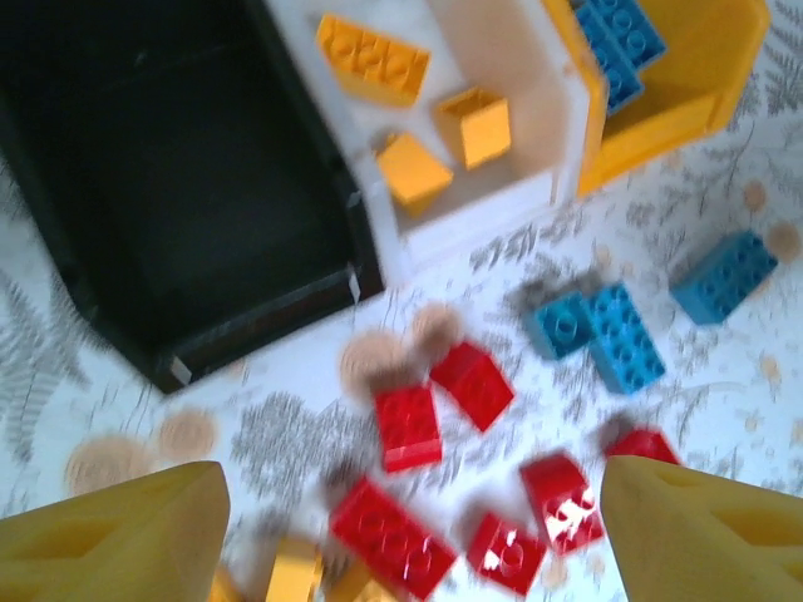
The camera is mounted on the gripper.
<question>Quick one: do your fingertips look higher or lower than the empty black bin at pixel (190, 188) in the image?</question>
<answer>lower</answer>
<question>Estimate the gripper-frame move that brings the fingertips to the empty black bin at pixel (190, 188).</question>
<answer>0.121 m left, 0.011 m up and 0.197 m forward</answer>
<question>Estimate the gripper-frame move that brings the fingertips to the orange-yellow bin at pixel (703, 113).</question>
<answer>0.176 m right, 0.047 m up and 0.242 m forward</answer>
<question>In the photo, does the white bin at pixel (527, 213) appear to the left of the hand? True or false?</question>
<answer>false</answer>
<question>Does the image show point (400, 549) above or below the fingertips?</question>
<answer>below</answer>
